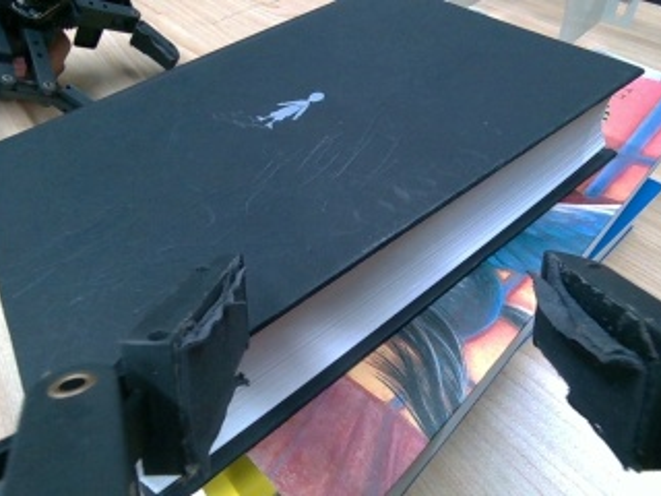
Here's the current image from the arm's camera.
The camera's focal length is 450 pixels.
Work out how much farther the black book @ (257, 176) lies from the camera than the paperback @ (453, 383) does. Round it. Spell it out.
two centimetres

Let me know the depth of the point at (279, 457). Round it. Spell it out.
twelve centimetres

depth of the point at (38, 191)
Round it. Spell it out.
sixteen centimetres

